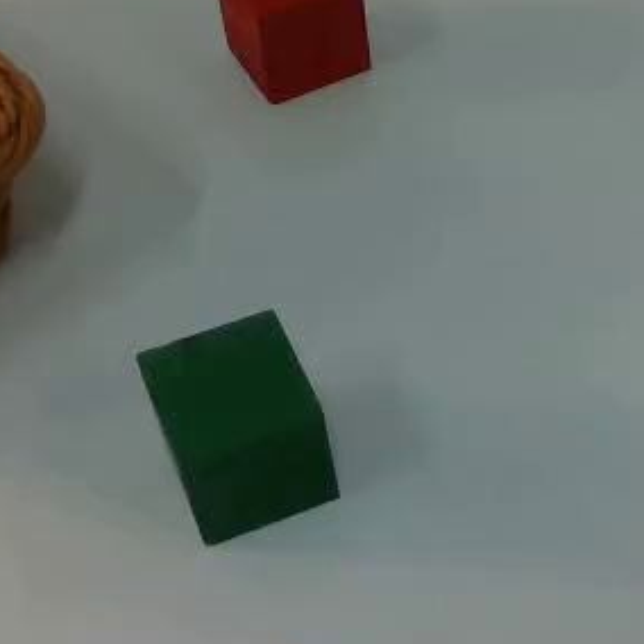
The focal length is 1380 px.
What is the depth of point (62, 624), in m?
0.44
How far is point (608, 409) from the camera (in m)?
0.49
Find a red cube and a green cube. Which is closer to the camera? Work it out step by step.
Red cube: at (291, 10), depth ≈ 57.2 cm
Green cube: at (241, 427), depth ≈ 43.1 cm
Depths: 43.1 < 57.2
Answer: green cube
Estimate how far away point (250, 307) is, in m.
0.53
